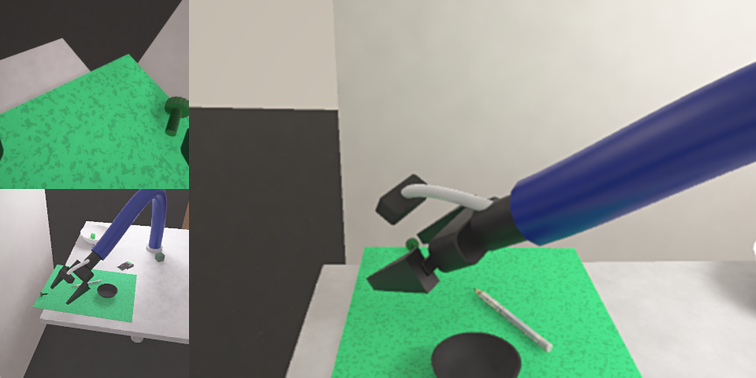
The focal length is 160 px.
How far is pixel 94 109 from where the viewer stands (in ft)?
0.431

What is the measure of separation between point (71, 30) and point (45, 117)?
1301mm

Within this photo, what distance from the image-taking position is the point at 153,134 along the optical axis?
0.436ft

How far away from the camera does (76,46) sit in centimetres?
122.3

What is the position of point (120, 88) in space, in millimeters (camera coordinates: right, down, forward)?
(23, -6, 148)

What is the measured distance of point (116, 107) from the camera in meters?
0.137

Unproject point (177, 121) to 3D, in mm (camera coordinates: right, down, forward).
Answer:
(63, 20, 128)

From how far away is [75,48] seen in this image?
121.4 centimetres

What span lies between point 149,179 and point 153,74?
0.370 metres

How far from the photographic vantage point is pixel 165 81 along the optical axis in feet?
1.405

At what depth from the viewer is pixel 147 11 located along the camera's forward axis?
168.0 centimetres

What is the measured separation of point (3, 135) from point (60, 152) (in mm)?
39

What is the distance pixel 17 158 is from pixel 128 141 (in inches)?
3.05

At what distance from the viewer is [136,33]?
4.791ft

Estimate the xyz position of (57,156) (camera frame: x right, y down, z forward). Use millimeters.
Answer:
(-24, 41, 108)

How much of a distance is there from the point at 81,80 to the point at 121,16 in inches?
62.56

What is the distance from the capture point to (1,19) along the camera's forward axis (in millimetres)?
1186
